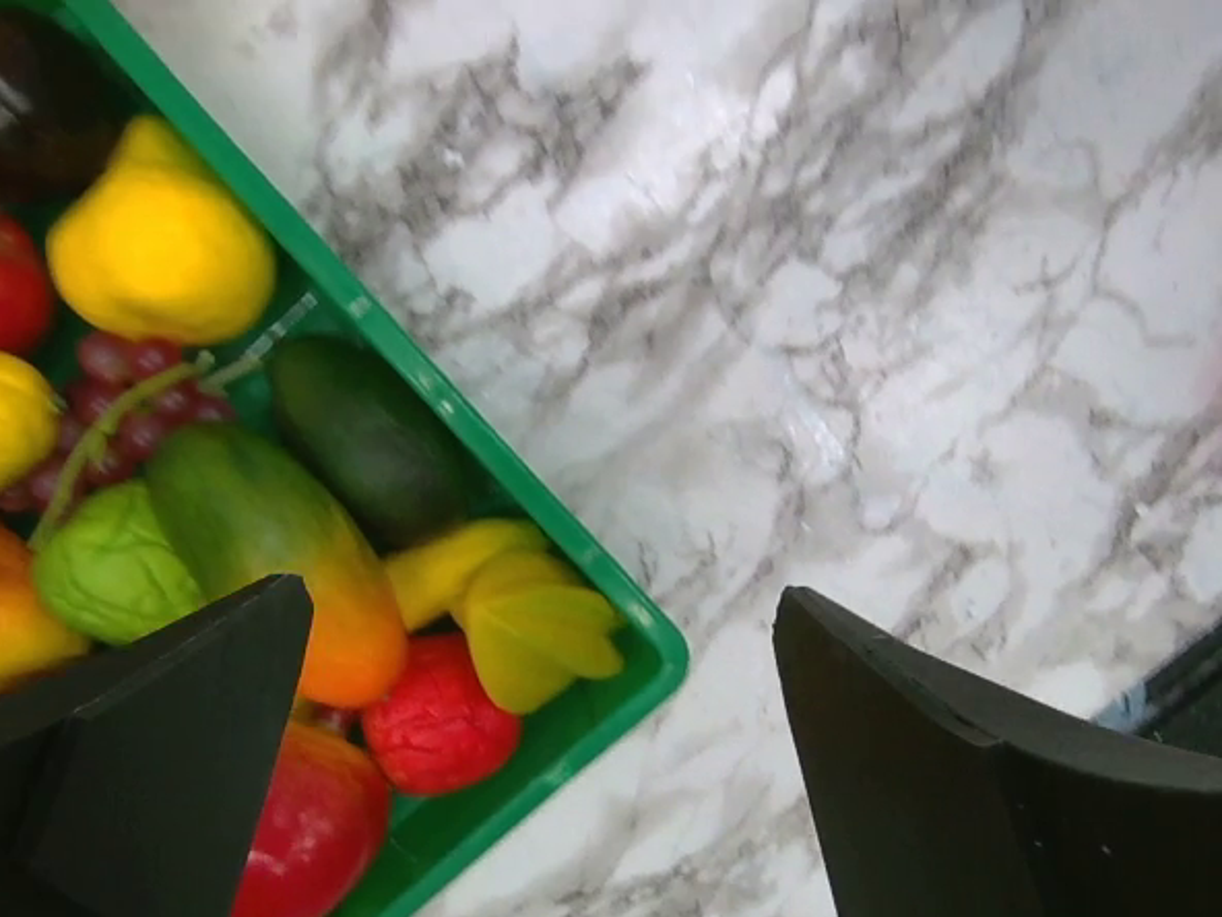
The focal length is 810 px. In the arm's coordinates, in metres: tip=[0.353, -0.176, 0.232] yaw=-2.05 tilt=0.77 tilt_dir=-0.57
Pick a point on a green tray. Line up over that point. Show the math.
Green tray: at (440, 835)
Going straight down, the gripper lands at: (517, 511)
Gap right in the picture ≈ -0.034 m
Gap up in the picture ≈ -0.137 m
Picture right, in the arm's axes = (cos(yaw), sin(yaw)) = (cos(-2.05), sin(-2.05)) = (-0.461, -0.887)
Picture up, in the arm's axes = (-sin(yaw), cos(yaw)) = (0.887, -0.461)
Move = gap right × picture right + gap up × picture up = -0.034 × (-0.461, -0.887) + (-0.137) × (0.887, -0.461) = (-0.106, 0.093) m
Target = tip + move = (0.353, -0.176) + (-0.106, 0.093) = (0.247, -0.083) m
Length of the move = √((-0.106)² + 0.093²) = 0.141 m
Lined up to begin with (within 0.02 m)? 0.141 ≥ 0.02, so no
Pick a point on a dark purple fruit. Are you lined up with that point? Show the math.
Dark purple fruit: at (17, 108)
Going straight down, the gripper lands at: (517, 511)
Gap right in the picture ≈ -0.168 m
Gap up in the picture ≈ 0.141 m
Picture right, in the arm's axes = (cos(yaw), sin(yaw)) = (cos(-2.05), sin(-2.05)) = (-0.461, -0.887)
Picture up, in the arm's axes = (-sin(yaw), cos(yaw)) = (0.887, -0.461)
Move = gap right × picture right + gap up × picture up = -0.168 × (-0.461, -0.887) + 0.141 × (0.887, -0.461) = (0.203, 0.084) m
Target = tip + move = (0.353, -0.176) + (0.203, 0.084) = (0.556, -0.092) m
Length of the move = √(0.203² + 0.084²) = 0.220 m
Lined up (within 0.02 m)? 0.220 ≥ 0.02, so no
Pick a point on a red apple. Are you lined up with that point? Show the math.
Red apple: at (320, 831)
Going straight down, the gripper lands at: (517, 511)
Gap right in the picture ≈ -0.071 m
Gap up in the picture ≈ -0.109 m
Picture right, in the arm's axes = (cos(yaw), sin(yaw)) = (cos(-2.05), sin(-2.05)) = (-0.461, -0.887)
Picture up, in the arm's axes = (-sin(yaw), cos(yaw)) = (0.887, -0.461)
Move = gap right × picture right + gap up × picture up = -0.071 × (-0.461, -0.887) + (-0.109) × (0.887, -0.461) = (-0.064, 0.113) m
Target = tip + move = (0.353, -0.176) + (-0.064, 0.113) = (0.289, -0.063) m
Length of the move = √((-0.064)² + 0.113²) = 0.130 m
Lined up (within 0.02 m)? 0.130 ≥ 0.02, so no
